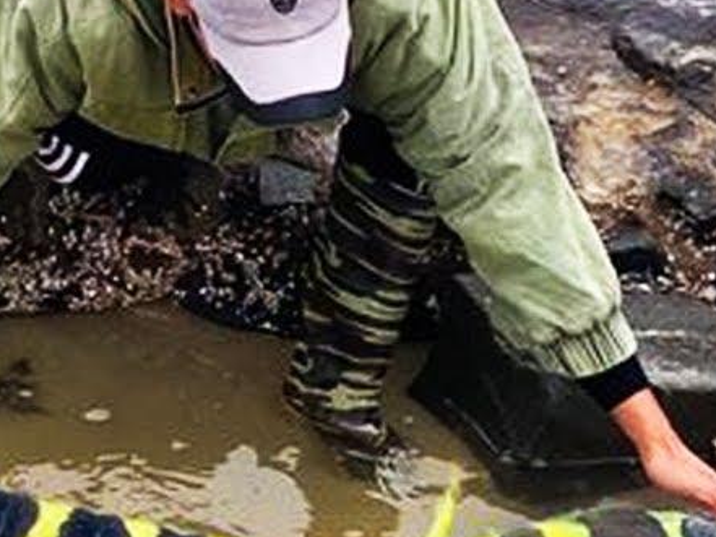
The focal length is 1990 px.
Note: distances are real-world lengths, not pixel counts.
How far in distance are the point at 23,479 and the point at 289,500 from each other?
19.9 inches

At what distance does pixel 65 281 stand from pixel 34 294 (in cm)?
7

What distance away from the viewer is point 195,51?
3.02m

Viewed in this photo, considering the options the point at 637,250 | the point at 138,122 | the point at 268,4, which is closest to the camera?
the point at 268,4

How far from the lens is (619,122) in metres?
4.48

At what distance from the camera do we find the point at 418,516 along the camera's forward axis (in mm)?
3690

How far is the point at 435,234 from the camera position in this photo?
386cm

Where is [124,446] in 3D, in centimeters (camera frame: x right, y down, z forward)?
(-45, 35, 384)

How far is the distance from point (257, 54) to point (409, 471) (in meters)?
1.26

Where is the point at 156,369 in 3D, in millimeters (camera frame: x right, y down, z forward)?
(-415, 207, 4094)

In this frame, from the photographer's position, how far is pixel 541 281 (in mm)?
3195

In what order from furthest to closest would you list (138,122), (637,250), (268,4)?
(637,250)
(138,122)
(268,4)

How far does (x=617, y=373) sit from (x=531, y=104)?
466 mm

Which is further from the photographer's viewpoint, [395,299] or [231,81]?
[395,299]

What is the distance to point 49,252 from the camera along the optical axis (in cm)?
423

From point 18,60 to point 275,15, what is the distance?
56 cm

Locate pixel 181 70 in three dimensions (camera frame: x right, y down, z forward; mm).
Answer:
(-272, -303, 3064)

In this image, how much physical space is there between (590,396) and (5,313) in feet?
4.41

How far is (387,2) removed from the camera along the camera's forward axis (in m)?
3.03

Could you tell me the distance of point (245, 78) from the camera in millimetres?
2807

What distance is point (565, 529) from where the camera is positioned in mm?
3118

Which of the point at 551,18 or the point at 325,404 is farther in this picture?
the point at 551,18

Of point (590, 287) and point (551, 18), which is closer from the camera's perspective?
point (590, 287)
